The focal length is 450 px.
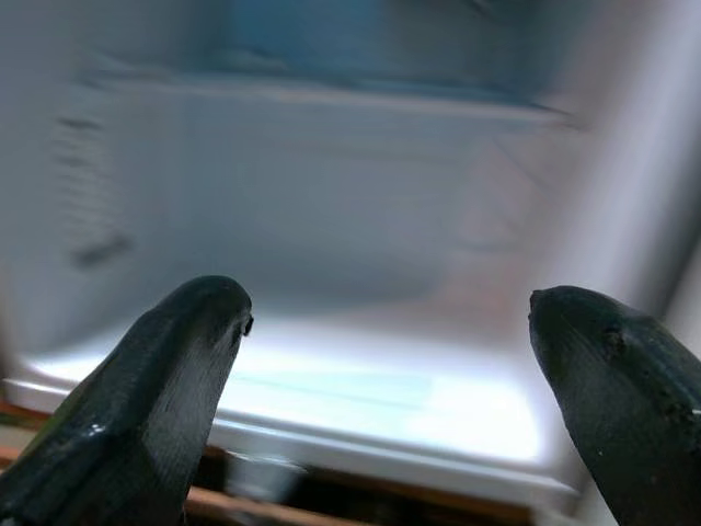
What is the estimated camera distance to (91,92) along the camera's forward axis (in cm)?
31.0

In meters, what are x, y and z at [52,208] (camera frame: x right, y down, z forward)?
(-0.200, -0.033, 0.295)

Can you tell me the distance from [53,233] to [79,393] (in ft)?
0.958

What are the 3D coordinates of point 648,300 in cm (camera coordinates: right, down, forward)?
(14.2, 2.0, 21.0)

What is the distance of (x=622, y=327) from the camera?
7.2cm

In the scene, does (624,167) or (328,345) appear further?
(328,345)

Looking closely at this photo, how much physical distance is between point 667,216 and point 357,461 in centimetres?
22.1

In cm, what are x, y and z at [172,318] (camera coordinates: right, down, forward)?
(-3.0, 1.0, 7.5)

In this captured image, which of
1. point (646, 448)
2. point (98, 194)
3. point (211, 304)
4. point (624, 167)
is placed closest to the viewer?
point (646, 448)

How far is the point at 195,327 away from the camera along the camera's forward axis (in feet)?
0.251

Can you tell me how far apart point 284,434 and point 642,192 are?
24.9 centimetres

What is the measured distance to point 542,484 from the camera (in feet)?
0.866

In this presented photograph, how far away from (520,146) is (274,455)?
0.301 m

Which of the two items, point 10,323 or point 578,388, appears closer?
point 578,388

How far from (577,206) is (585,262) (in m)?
0.043

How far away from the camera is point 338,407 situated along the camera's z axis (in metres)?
0.309

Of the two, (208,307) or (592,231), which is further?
(592,231)

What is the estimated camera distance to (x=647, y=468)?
0.065 metres

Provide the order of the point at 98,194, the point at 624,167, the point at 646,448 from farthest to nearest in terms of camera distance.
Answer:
the point at 98,194
the point at 624,167
the point at 646,448

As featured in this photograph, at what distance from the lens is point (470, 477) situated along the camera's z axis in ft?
0.894

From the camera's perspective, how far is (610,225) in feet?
0.800

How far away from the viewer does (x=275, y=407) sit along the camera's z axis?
0.304 meters
